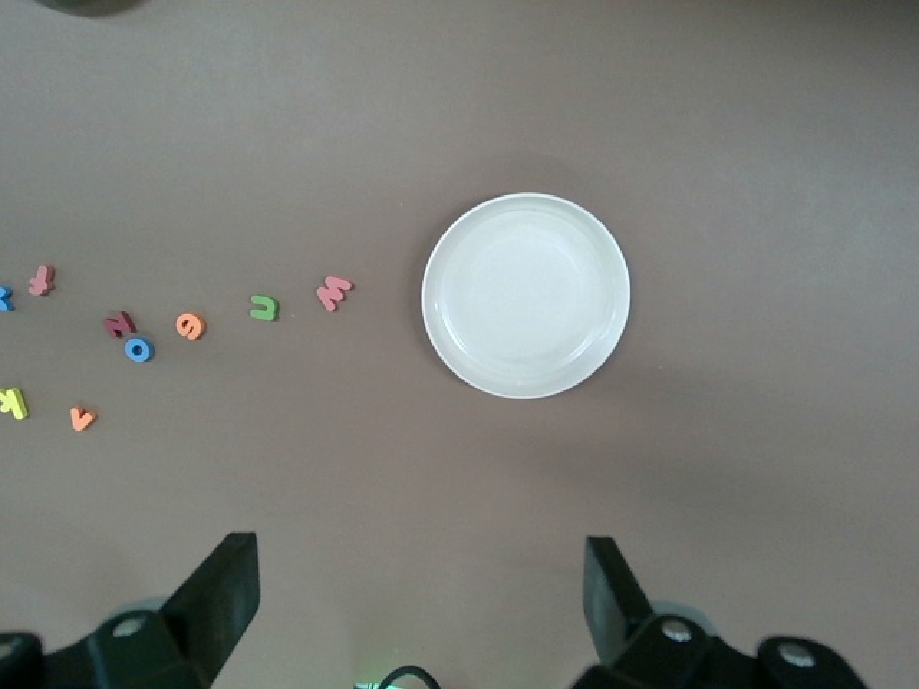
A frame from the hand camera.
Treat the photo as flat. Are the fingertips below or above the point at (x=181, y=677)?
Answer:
The fingertips appear above the point at (x=181, y=677) in the photo.
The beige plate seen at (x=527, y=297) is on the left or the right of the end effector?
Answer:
From what I can see, right.
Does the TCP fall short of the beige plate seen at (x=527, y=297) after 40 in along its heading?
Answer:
no
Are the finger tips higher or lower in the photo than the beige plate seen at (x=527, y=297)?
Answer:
In the photo, the finger tips appear lower than the beige plate seen at (x=527, y=297).
